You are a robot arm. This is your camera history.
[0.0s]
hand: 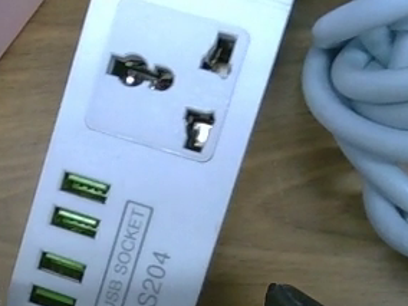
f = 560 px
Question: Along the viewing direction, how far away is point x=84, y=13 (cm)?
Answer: 17.7

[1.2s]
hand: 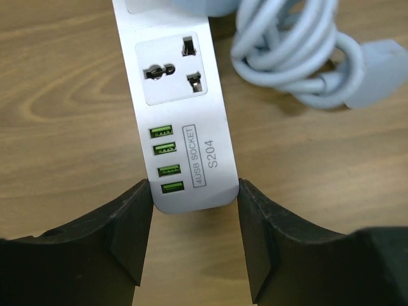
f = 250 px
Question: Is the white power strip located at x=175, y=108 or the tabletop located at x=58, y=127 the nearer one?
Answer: white power strip

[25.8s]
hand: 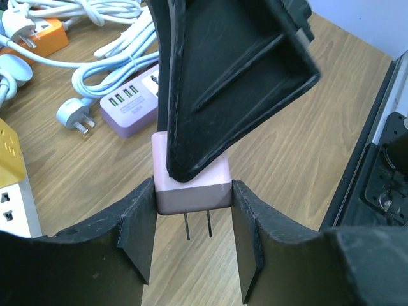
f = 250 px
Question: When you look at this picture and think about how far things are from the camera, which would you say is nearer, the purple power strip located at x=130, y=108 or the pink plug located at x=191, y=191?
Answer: pink plug

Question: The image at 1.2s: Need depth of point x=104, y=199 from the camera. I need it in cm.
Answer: 18.4

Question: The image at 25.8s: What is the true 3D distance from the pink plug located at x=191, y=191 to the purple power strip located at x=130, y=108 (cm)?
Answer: 20.7

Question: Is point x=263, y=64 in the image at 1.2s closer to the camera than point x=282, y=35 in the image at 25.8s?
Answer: No.

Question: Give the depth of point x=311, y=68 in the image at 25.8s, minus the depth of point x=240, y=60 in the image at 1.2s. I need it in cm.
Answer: -3.6

